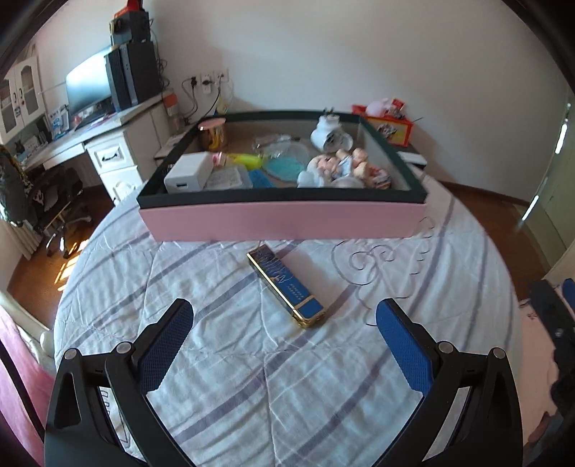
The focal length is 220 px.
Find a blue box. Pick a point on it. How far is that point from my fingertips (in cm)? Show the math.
Where the fingertips would meet: at (282, 294), depth ≈ 13.1 cm
Blue box: at (285, 286), depth ≈ 16.2 cm
Forward = object depth - fingertip depth = 16.2 - 13.1 = 3.1 cm
Right of the fingertips ≈ 0.2 cm
Down from the fingertips ≈ 0.2 cm
Distance = sqrt(forward^2 + right^2 + down^2) = sqrt(3.1^2 + 0.2^2 + 0.2^2) = 3.1 cm
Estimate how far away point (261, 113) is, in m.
0.327
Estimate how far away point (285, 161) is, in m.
0.284
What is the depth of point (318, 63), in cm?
94.1
